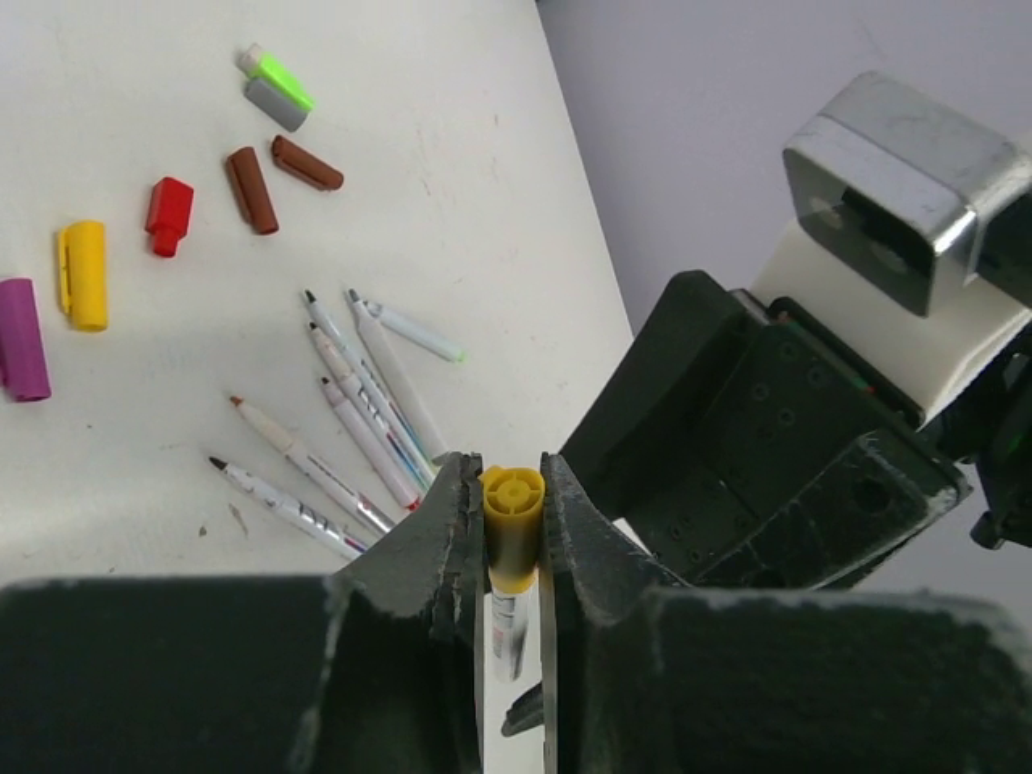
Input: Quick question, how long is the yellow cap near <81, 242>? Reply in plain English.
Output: At its longest, the yellow cap near <81, 242> measures roughly 4.2 cm.
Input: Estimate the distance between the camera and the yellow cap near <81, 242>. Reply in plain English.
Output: From the lens, the yellow cap near <81, 242> is about 23.3 cm away.
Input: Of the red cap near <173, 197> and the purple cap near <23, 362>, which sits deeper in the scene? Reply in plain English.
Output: Out of the red cap near <173, 197> and the purple cap near <23, 362>, the one further from the camera is the red cap.
